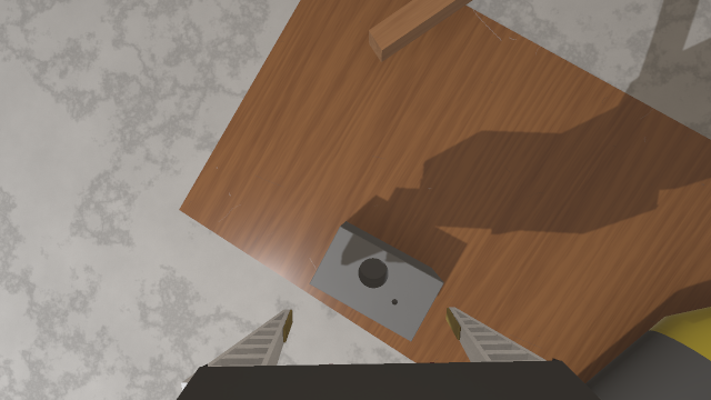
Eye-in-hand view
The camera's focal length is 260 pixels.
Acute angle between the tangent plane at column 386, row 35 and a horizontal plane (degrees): 0°
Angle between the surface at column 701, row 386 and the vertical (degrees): 53°
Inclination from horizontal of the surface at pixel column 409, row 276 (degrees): 0°
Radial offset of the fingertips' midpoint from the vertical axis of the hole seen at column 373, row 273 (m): 0.012 metres
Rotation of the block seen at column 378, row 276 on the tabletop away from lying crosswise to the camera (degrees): 28°
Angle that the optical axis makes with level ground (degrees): 86°
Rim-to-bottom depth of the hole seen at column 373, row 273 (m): 0.020 metres
